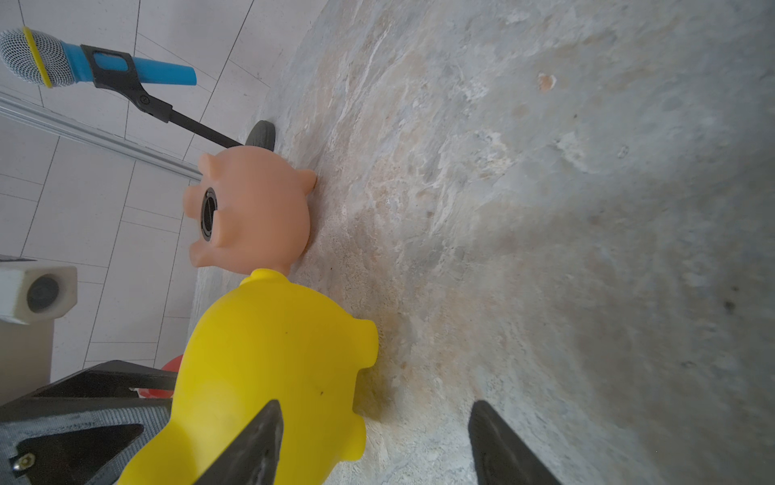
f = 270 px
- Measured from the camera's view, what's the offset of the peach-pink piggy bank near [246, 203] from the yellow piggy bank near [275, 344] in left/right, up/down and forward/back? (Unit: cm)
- 5.6 centimeters to the left, 8.3 centimeters up, 8.7 centimeters forward
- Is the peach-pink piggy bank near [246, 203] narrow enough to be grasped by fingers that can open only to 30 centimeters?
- Yes
